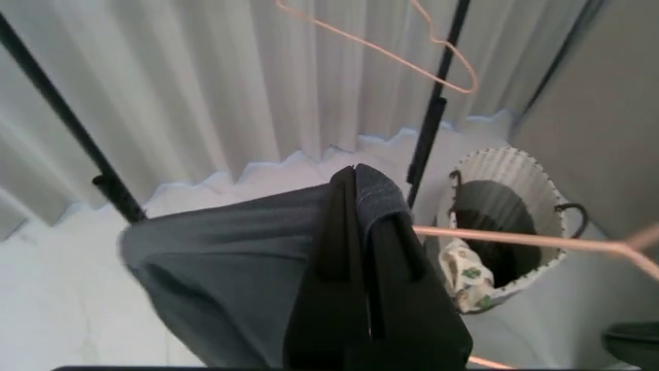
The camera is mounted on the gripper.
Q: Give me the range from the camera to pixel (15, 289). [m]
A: 1.23
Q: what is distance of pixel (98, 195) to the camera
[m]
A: 1.42
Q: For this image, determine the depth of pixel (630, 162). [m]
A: 1.25
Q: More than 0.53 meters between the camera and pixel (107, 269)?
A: Yes.
